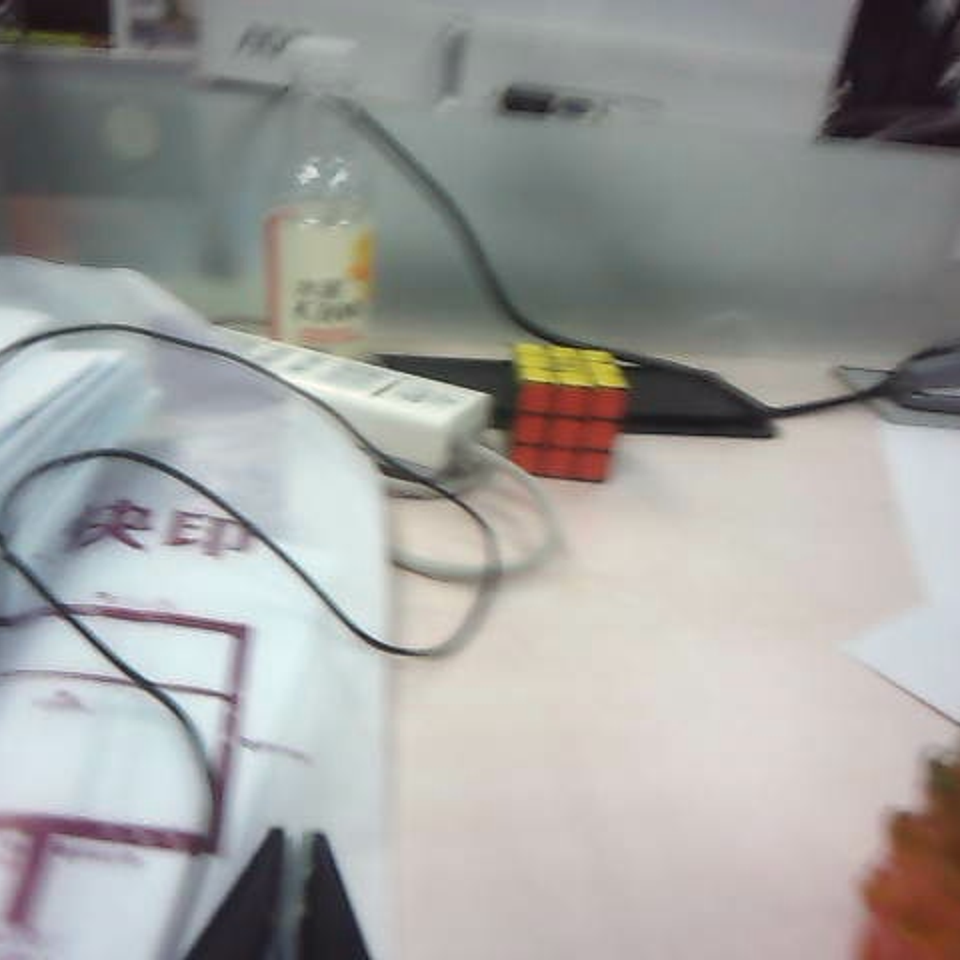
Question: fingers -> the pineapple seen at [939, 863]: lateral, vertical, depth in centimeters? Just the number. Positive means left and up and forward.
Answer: (-13.5, -9.8, 7.7)

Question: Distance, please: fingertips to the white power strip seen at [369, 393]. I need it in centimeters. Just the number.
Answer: 39.5

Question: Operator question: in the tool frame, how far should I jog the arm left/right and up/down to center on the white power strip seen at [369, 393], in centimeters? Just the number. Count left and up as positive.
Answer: (0.3, -11.2)

